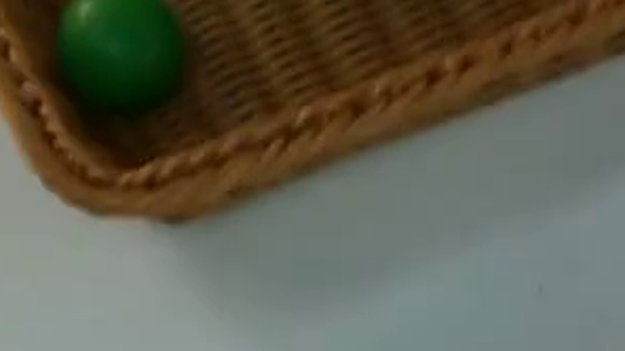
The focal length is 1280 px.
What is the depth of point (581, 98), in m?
0.462
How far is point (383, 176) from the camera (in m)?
0.454
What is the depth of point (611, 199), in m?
0.447
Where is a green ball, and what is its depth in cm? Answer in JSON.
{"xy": [123, 45], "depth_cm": 42.0}
